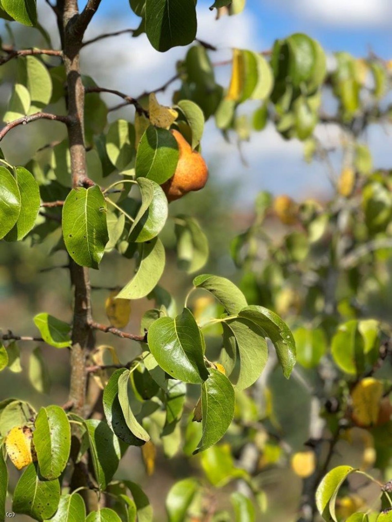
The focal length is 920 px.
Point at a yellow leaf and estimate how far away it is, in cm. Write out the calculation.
Location: (236, 76)
Edges: (234, 100), (239, 49)
Apparent size = sqrt((239 - 234)^2 + (100 - 49)^2) = 51 px
True size ≈ 6.2 cm
Depth = focal length * true size / apparent size = 920 * 6.2 / 51 = 111.8 cm
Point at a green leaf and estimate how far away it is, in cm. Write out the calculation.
Location: (215, 409)
Edges: (209, 447), (219, 371)
Apparent size = sqrt((219 - 209)^2 + (447 - 371)^2) = 77 px
True size ≈ 5.9 cm
Depth = focal length * true size / apparent size = 920 * 5.9 / 77 = 70.5 cm
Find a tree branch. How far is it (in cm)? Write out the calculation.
Location: (121, 95)
Edges: (87, 87), (148, 111)
Apparent size = sqrt((148 - 87)^2 + (111 - 87)^2) = 66 px
True size ≈ 6.0 cm
Depth = focal length * true size / apparent size = 920 * 6.0 / 66 = 83.6 cm
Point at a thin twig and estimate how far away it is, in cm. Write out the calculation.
Location: (116, 332)
Edges: (88, 323), (146, 340)
Apparent size = sqrt((146 - 88)^2 + (340 - 323)^2) = 60 px
True size ≈ 5.3 cm
Depth = focal length * true size / apparent size = 920 * 5.3 / 60 = 81.3 cm
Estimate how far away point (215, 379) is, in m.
0.72
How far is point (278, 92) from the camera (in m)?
1.15
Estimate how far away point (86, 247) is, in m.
0.75
